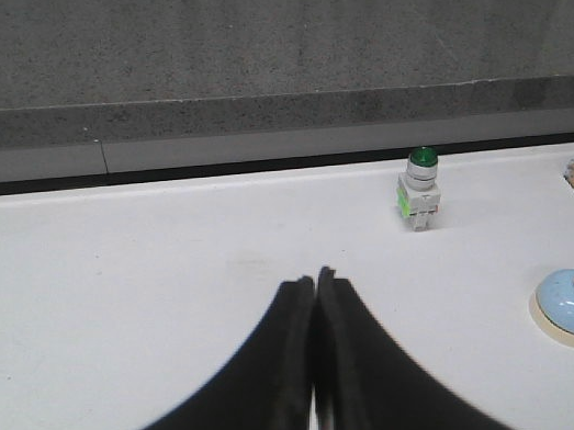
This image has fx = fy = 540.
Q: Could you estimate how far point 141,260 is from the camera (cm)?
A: 48.2 centimetres
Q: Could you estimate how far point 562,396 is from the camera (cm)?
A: 39.0 centimetres
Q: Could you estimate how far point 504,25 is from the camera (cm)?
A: 63.9 centimetres
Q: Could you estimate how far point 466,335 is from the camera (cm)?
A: 43.0 centimetres
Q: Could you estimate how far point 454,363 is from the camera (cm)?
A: 41.1 centimetres
